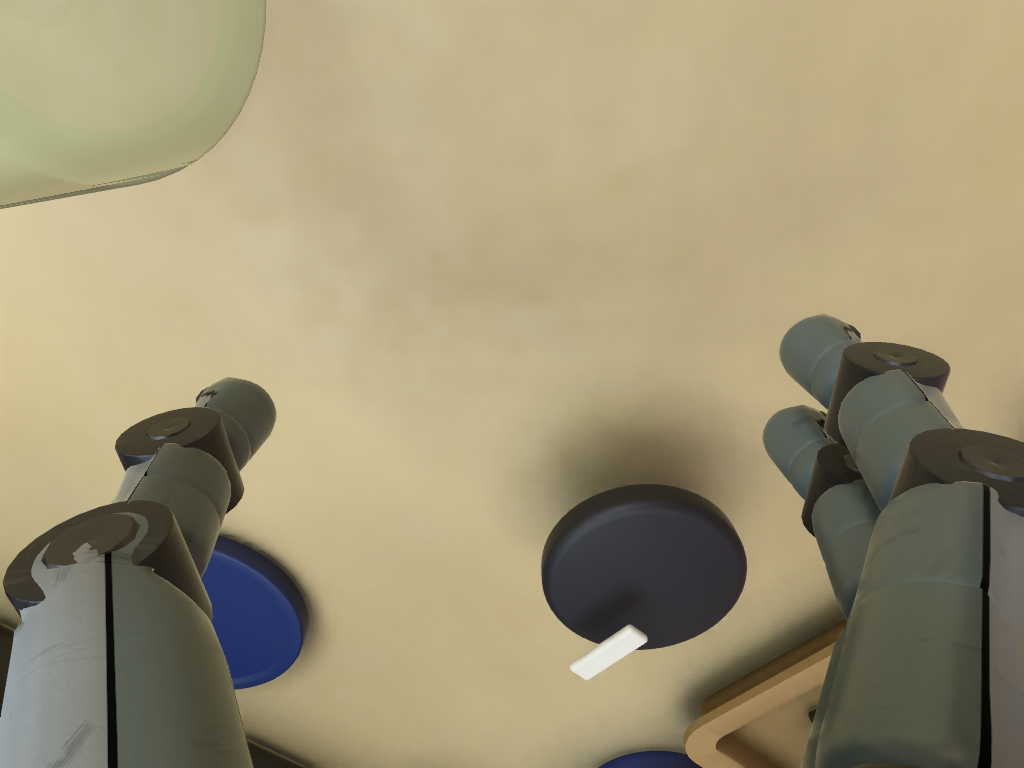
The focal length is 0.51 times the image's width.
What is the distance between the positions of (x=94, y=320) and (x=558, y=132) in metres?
0.18

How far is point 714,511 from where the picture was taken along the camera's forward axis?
0.564 feet

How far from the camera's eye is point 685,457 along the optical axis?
21.7 cm

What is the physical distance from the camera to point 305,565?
0.25 meters

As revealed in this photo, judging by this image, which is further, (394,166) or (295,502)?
(295,502)

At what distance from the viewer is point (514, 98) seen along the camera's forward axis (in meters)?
0.16

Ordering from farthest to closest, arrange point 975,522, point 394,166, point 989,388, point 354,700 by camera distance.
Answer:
point 354,700 > point 989,388 > point 394,166 > point 975,522

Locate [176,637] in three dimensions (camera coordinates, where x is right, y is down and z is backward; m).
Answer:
(-0.040, 0.030, -0.063)

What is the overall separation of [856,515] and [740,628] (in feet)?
0.66

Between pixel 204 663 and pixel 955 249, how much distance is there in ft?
0.76

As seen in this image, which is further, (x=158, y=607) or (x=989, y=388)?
(x=989, y=388)

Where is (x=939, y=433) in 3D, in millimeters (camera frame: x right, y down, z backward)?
(58, 7, -72)

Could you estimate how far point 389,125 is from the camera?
16.5 centimetres

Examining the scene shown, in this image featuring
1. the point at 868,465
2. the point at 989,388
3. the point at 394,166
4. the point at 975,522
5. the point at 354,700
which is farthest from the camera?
the point at 354,700

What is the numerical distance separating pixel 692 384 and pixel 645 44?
0.11 m

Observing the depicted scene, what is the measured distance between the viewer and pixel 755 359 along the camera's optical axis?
0.647 ft

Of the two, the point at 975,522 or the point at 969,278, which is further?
the point at 969,278

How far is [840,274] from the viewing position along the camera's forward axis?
7.19 inches

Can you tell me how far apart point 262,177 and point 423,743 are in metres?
0.31

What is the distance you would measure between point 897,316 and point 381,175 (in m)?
0.18

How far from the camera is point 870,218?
17.4 cm

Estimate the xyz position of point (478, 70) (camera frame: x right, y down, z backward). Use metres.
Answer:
(-0.010, -0.093, -0.158)

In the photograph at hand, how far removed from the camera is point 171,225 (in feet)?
0.59
